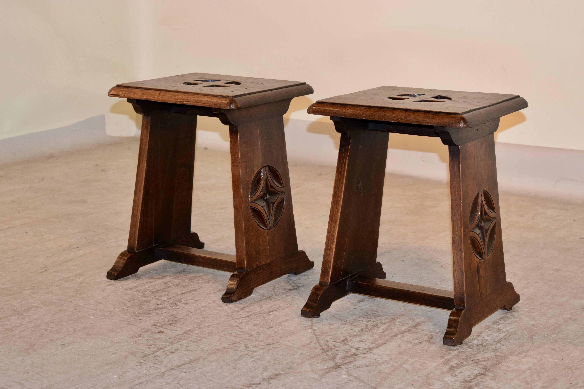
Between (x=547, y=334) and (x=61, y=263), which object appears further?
(x=61, y=263)

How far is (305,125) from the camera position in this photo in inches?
201

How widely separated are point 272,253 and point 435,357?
82 cm

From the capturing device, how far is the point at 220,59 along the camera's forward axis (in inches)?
213

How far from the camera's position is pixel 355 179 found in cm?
246

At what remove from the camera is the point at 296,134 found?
5.17 metres

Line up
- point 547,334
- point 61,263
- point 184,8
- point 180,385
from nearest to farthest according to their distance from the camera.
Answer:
point 180,385
point 547,334
point 61,263
point 184,8

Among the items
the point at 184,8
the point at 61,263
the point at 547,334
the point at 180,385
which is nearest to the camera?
the point at 180,385

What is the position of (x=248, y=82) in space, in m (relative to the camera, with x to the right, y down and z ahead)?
(-0.17, -0.44, 2.82)

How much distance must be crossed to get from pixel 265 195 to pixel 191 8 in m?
3.16

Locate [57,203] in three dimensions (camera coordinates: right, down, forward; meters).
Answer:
(-1.25, 0.05, 3.85)

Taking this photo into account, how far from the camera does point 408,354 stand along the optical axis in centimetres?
217

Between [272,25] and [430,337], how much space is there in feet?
10.9

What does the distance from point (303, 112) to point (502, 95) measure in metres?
2.70

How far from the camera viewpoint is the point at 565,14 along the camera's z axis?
13.3ft

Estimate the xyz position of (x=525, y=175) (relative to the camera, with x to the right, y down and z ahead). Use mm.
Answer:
(1424, -118, 4388)

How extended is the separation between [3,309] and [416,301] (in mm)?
1413

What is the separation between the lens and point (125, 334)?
2.29 meters

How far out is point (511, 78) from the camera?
4315 mm

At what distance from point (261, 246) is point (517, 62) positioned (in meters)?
2.35

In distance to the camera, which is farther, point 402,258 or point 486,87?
point 486,87

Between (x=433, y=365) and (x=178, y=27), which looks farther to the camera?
(x=178, y=27)

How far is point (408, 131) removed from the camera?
236cm
